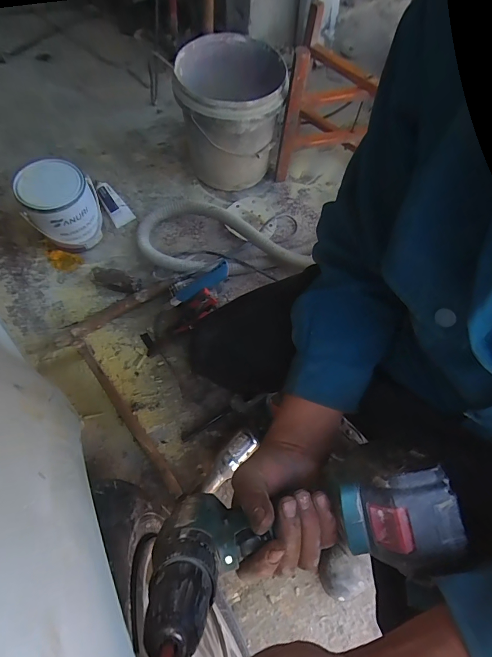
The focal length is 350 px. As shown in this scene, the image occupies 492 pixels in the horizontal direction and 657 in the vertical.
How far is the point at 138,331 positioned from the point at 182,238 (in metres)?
0.275

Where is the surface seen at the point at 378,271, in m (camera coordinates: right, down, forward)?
(0.132, -0.057, 0.346)

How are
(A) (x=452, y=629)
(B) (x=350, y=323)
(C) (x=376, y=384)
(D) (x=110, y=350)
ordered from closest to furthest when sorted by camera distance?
(A) (x=452, y=629) → (B) (x=350, y=323) → (C) (x=376, y=384) → (D) (x=110, y=350)

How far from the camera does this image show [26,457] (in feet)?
0.582

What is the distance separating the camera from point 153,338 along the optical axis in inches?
31.52

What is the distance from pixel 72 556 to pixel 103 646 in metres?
0.036

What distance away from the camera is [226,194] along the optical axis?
97.5 centimetres

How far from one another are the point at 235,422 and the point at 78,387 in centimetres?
34.5

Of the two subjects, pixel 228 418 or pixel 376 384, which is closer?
pixel 376 384

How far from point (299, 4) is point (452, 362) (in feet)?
4.710

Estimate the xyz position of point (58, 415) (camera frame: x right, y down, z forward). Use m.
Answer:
(-0.147, 0.068, 0.271)

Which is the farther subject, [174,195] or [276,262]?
[174,195]

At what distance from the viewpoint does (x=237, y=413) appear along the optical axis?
72.6 centimetres

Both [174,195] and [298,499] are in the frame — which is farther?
[174,195]

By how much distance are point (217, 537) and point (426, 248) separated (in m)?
0.265

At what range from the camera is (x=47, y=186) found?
796 millimetres

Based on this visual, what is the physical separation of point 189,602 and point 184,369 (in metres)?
0.588

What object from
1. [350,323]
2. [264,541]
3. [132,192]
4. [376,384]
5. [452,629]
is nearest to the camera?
[452,629]

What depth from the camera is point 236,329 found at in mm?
563

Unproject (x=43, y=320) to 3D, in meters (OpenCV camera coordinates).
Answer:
(-0.475, -0.018, 0.810)

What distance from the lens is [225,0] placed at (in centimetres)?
108.3

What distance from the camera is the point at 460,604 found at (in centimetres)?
21.2

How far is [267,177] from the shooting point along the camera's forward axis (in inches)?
39.21
